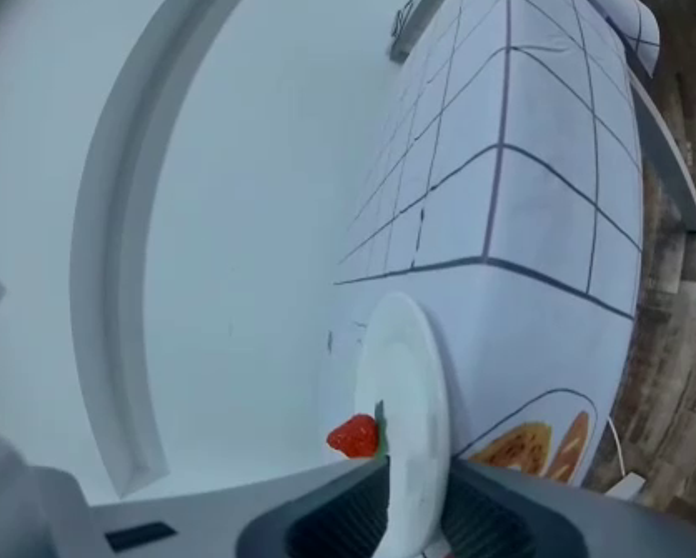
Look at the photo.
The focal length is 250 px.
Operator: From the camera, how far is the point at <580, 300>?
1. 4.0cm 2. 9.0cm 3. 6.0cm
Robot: 2.
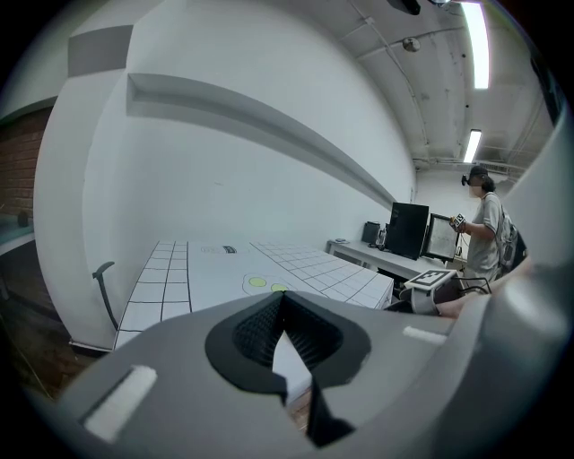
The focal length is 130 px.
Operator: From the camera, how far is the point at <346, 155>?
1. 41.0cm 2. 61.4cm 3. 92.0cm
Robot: 3.
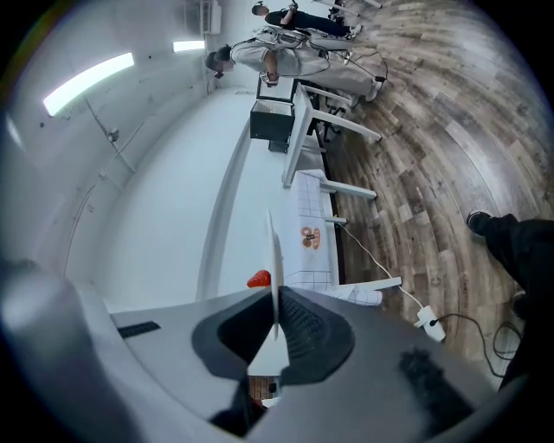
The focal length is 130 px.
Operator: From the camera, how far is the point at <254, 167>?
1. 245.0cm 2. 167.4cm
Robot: 2.
